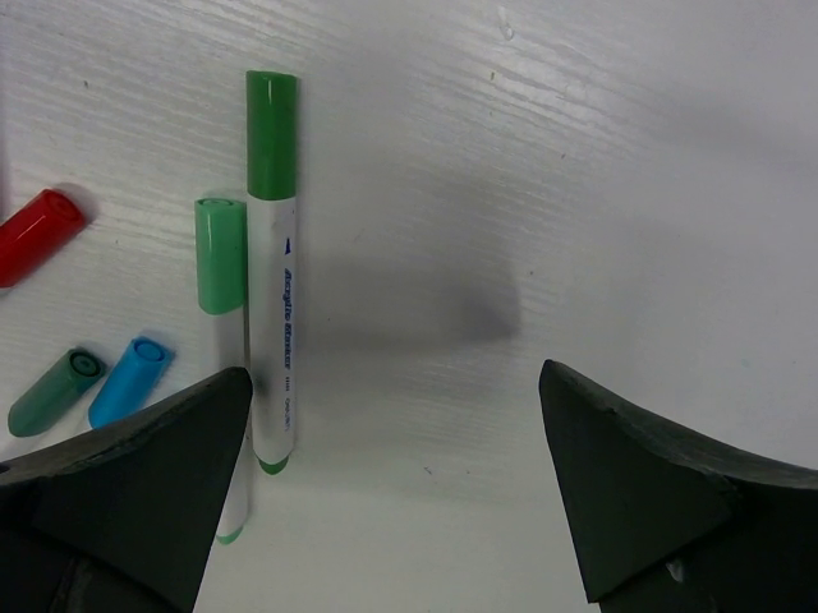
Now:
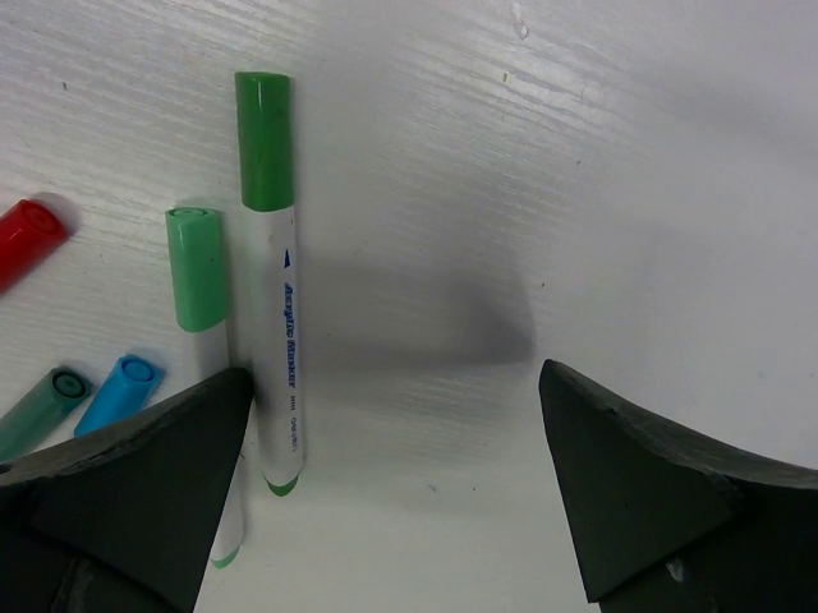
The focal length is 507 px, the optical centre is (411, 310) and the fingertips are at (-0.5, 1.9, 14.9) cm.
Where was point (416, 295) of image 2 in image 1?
[409, 282]
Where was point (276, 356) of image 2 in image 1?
[274, 339]
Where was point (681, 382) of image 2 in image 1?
[671, 371]
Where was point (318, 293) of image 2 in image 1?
[318, 279]
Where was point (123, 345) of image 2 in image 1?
[135, 327]
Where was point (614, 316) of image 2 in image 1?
[602, 304]
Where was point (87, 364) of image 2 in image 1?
[102, 345]
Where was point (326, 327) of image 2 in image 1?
[325, 312]
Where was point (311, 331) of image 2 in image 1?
[310, 315]
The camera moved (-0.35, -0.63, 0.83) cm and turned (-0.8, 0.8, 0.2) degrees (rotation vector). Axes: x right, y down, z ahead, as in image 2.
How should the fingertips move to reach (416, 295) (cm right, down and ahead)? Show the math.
Match in image 1: (409, 282)
Lens distortion: small
Corrected for the turn = (409, 282) rotated by (0.8, -0.8, -0.2) degrees = (402, 275)
Disparity in y = 275 − 295 = -20 px
Pixels from centre = 275 − 310 = -35 px
Depth = (focal length × move down − pixels from centre × move ahead) / disparity = (507 × (-0.63) − (-35) × 0.83) / (-20) = (-319.41 − (-29.05)) / (-20) = -290.36 / (-20) = 14.5 cm
Right of the camera = (x − centre x) × depth / focal length = (416 − 411) × 14.5 / 507 = 0.1 cm
Down from the camera = (y − centre y) × depth / focal length = (295 − 310) × 14.5 / 507 = -0.4 cm
From the fingertips = (right, down, depth) − fingertips = (0.1, -0.4, 14.5) − (-0.5, 1.9, 14.9) = (0.6, -2.3, -0.4) cm
Between the fingers? no
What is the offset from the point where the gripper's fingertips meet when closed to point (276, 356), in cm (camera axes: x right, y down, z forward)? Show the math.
Match in image 1: (274, 339)
Lens distortion: small
Corrected for the turn = (274, 339) rotated by (0.8, -0.8, -0.2) degrees = (267, 332)
Disparity in y = 332 − 356 = -24 px
Pixels from centre = 332 − 310 = 22 px
Depth = (focal length × move down − pixels from centre × move ahead) / disparity = (507 × (-0.63) − 22 × 0.83) / (-24) = (-319.41 − 18.26) / (-24) = -337.67 / (-24) = 14.1 cm
Right of the camera = (x − centre x) × depth / focal length = (276 − 411) × 14.1 / 507 = -3.8 cm
Down from the camera = (y − centre y) × depth / focal length = (356 − 310) × 14.1 / 507 = 1.3 cm
From the fingertips = (right, down, depth) − fingertips = (-3.8, 1.3, 14.1) − (-0.5, 1.9, 14.9) = (-3.3, -0.6, -0.8) cm
Between the fingers? maybe
